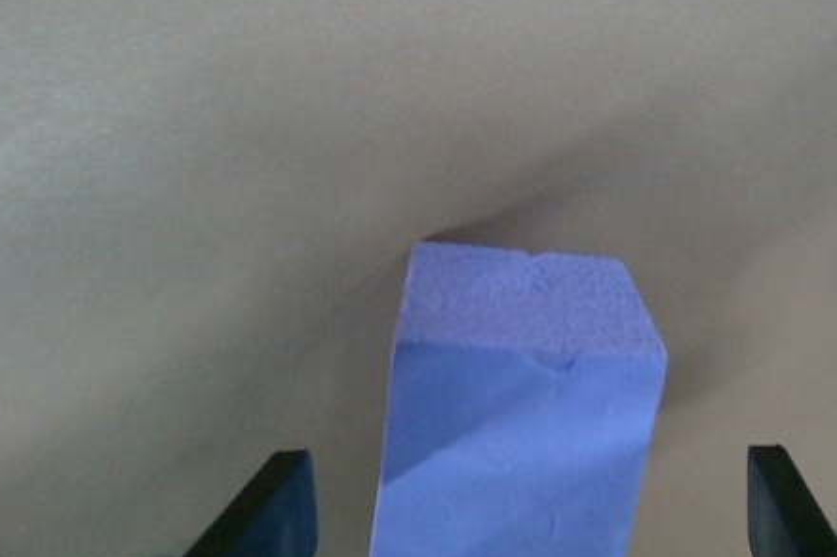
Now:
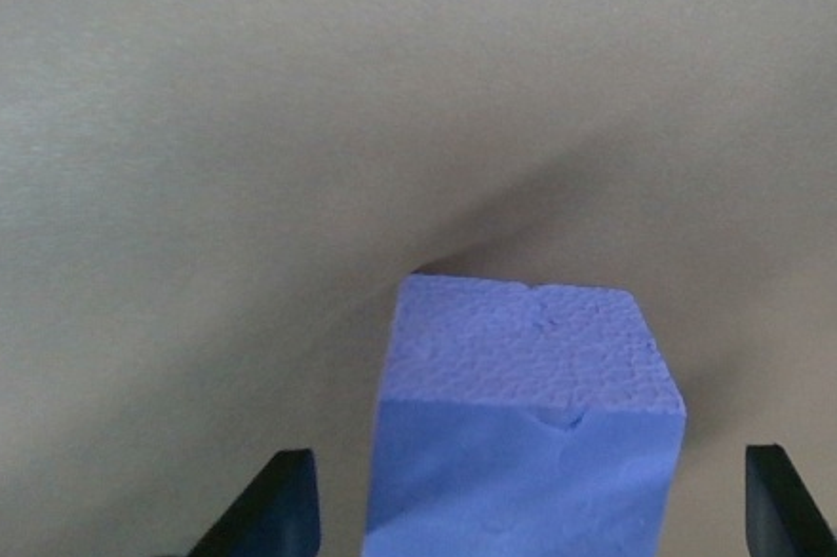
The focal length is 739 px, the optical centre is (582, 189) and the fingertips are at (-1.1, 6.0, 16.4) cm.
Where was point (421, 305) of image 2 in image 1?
[431, 267]
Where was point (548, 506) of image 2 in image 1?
[545, 441]
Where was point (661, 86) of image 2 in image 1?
[649, 72]
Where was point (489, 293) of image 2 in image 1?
[493, 259]
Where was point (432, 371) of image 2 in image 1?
[442, 320]
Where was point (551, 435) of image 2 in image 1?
[547, 376]
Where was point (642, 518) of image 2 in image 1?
[628, 452]
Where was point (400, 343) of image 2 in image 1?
[413, 296]
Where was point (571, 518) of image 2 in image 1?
[565, 451]
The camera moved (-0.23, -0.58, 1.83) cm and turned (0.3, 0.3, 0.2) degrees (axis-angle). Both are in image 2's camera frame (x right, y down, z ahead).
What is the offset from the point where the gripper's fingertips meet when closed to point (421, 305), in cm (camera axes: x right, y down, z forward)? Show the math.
Same point in image 1: (431, 267)
Lens distortion: small
With the camera's turn undone = (431, 267) rotated by (-0.3, -0.3, -0.2) degrees = (427, 272)
Shift in y = 272 - 305 = -33 px
Pixels from centre = 272 - 189 = 83 px
Depth = (focal length × move down - pixels from centre × move ahead) / shift = (739 × (-0.58) - 83 × 1.83) / (-33) = (-428.62 - 151.89) / (-33) = -580.51 / (-33) = 17.6 cm
Right of the camera = (x - centre x) × depth / focal length = (421 - 582) × 17.6 / 739 = -3.8 cm
Down from the camera = (y - centre y) × depth / focal length = (305 - 189) × 17.6 / 739 = 2.8 cm
From the fingertips = (right, down, depth) - fingertips = (-3.8, 2.8, 17.6) - (-1.1, 6.0, 16.4) = (-2.7, -3.2, 1.2) cm
Would the fingertips close on that exact spot? no
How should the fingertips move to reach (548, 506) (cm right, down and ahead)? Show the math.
Same point in image 1: (545, 441)
Lens distortion: small
With the camera's turn undone = (545, 441) rotated by (-0.3, -0.3, -0.2) degrees = (542, 446)
Shift in y = 446 - 506 = -60 px
Pixels from centre = 446 - 189 = 257 px
Depth = (focal length × move down - pixels from centre × move ahead) / shift = (739 × (-0.58) - 257 × 1.83) / (-60) = (-428.62 - 470.31) / (-60) = -898.93 / (-60) = 15.0 cm
Right of the camera = (x - centre x) × depth / focal length = (548 - 582) × 15.0 / 739 = -0.7 cm
Down from the camera = (y - centre y) × depth / focal length = (506 - 189) × 15.0 / 739 = 6.4 cm
From the fingertips = (right, down, depth) - fingertips = (-0.7, 6.4, 15.0) - (-1.1, 6.0, 16.4) = (0.4, 0.4, -1.4) cm
Would the fingertips close on that exact spot? yes
